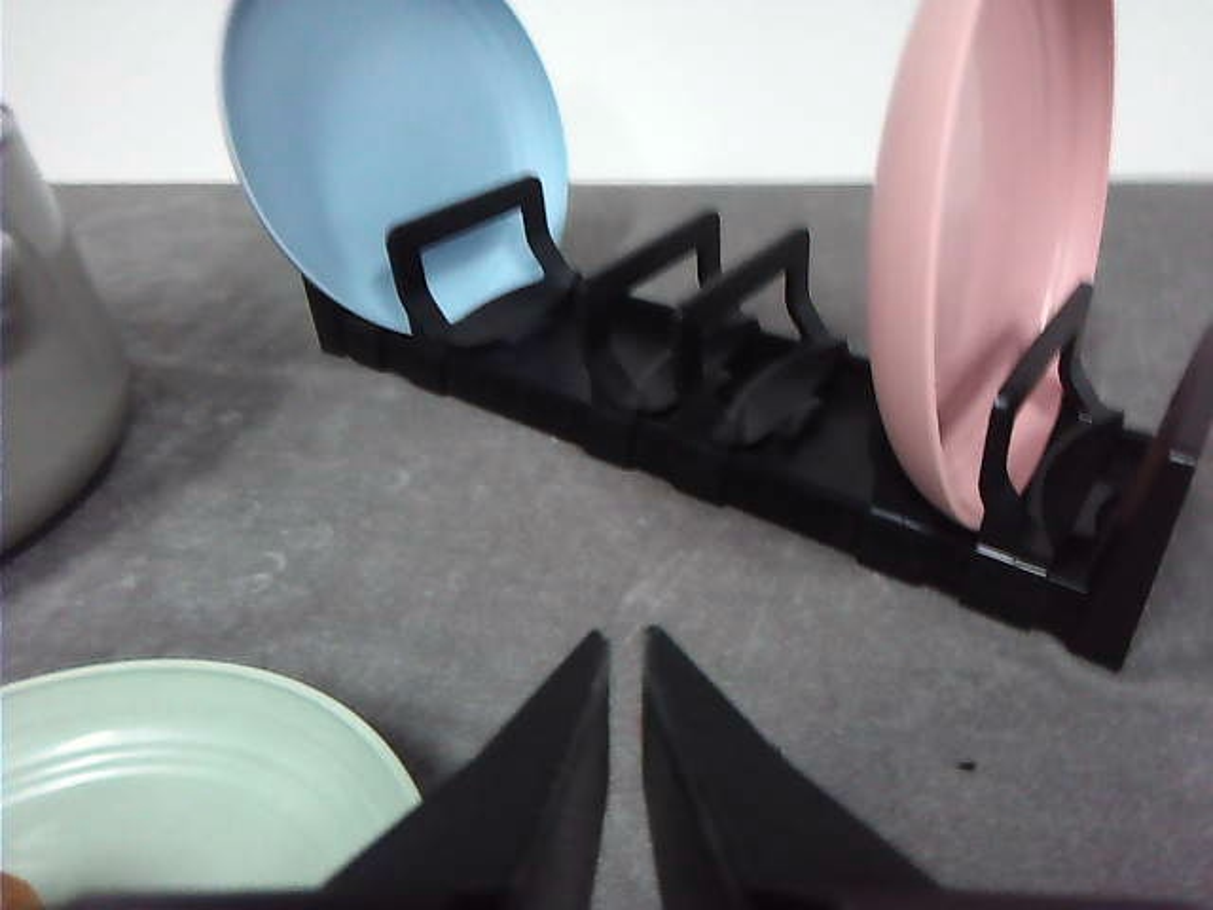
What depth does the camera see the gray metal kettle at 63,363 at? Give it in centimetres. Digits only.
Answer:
31.5
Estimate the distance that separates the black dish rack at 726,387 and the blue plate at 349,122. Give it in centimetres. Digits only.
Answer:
23.2
